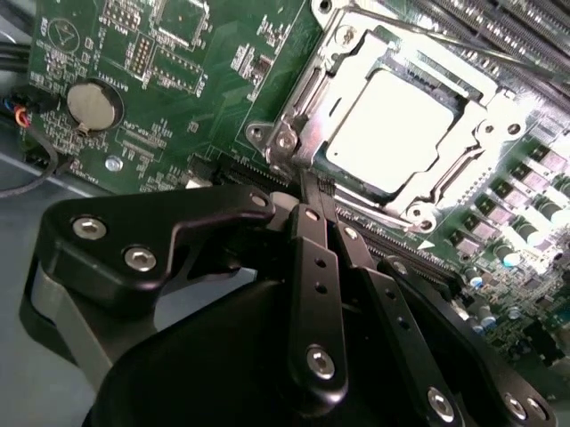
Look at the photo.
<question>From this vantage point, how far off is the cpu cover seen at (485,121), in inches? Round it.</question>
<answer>about 6 in</answer>
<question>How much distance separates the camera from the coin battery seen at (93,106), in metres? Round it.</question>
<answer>about 0.15 m</answer>
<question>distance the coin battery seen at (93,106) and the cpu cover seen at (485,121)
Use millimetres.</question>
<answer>about 162 mm</answer>
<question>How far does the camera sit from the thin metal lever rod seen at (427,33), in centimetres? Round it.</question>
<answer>about 13 cm</answer>
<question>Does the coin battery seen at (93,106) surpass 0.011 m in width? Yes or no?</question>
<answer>yes</answer>
